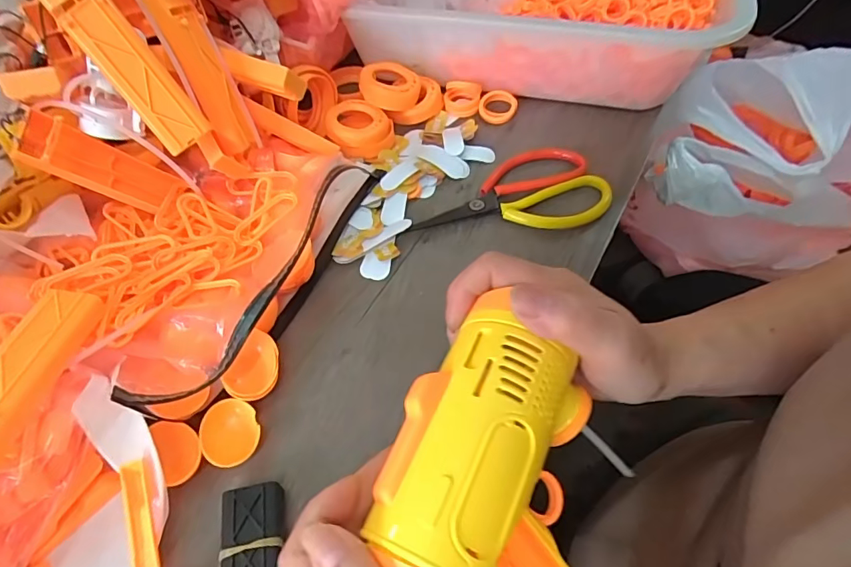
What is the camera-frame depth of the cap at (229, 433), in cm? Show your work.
Edges: (229, 397), (229, 468)
Actual size parallel to the image plane: about 4.3 cm
Size in the image = 468 - 397 = 71 px
Focal length: about 490 px
Distance from the camera = focal length * actual size / size in the image = 490 * 4.3 / 71 = 29.7 cm
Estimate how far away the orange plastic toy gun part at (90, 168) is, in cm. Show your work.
Edges: (23, 127), (185, 187)
Actual size parallel to the image plane: about 12.1 cm
Size in the image = sqrt((185 - 23)^2 + (187 - 127)^2) = 173 px
Distance from the camera = focal length * actual size / size in the image = 490 * 12.1 / 173 = 34.3 cm
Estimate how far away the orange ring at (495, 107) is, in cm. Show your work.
Edges: (477, 107), (518, 107)
Actual size parallel to the image plane: about 3.9 cm
Size in the image = 518 - 477 = 41 px
Distance from the camera = focal length * actual size / size in the image = 490 * 3.9 / 41 = 46.6 cm
